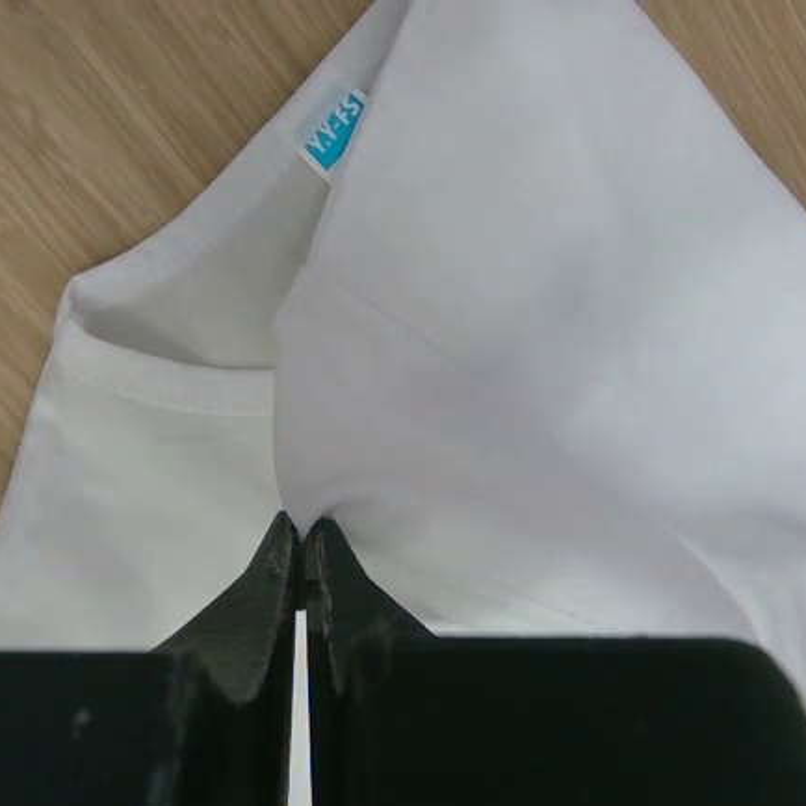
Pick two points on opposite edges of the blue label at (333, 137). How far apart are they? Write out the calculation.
Physical size ~ 2.3 cm
Endpoints: (314, 161), (364, 99)
Apparent size = sqrt((364 - 314)**2 + (161 - 99)**2) = 80 px
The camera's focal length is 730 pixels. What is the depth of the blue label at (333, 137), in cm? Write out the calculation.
Distance from the camera = focal length * physical size / apparent size = 730 * 2.3 / 80 = 21.0 cm
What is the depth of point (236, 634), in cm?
8.9
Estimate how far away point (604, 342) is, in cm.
23.9
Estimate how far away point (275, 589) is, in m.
0.106
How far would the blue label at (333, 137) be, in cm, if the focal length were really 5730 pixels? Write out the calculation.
Distance from the camera = focal length * physical size / apparent size = 5730 * 2.3 / 80 = 164.7 cm
